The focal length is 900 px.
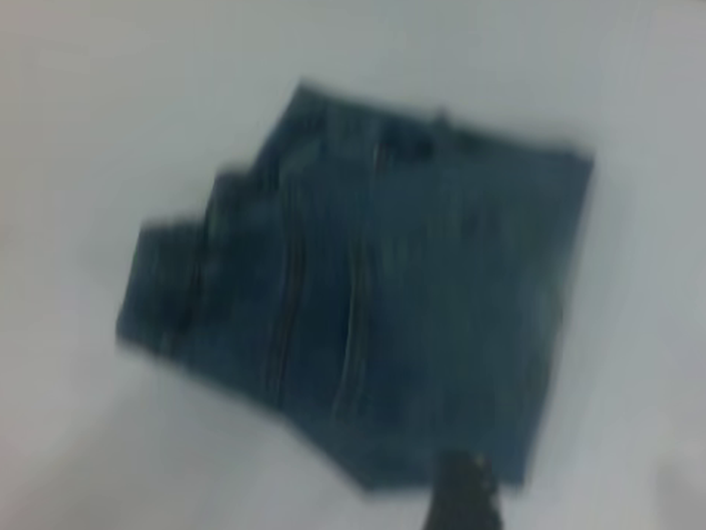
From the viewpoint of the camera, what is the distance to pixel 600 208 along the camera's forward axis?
552 millimetres

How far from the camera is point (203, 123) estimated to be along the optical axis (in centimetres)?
63.5

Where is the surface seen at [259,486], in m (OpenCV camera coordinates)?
(-0.060, 0.142, 0.576)

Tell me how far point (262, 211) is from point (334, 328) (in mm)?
94

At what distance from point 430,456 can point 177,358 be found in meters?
0.180

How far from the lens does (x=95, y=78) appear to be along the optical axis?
668 mm

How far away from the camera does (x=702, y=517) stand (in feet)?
1.630

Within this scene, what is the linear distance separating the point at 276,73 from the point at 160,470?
281 millimetres

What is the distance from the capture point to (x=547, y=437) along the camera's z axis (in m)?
0.532

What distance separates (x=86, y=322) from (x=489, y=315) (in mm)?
284

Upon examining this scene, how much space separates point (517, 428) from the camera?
51.6cm

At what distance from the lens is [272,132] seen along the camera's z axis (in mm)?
618

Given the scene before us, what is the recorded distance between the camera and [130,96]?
65.6 centimetres

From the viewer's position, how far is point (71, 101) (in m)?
0.670

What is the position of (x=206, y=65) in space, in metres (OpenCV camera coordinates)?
(-0.105, -0.142, 0.644)

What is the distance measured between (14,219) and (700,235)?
0.471 meters

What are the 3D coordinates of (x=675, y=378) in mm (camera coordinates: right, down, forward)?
(185, 65, 517)

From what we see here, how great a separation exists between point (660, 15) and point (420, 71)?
15.5cm
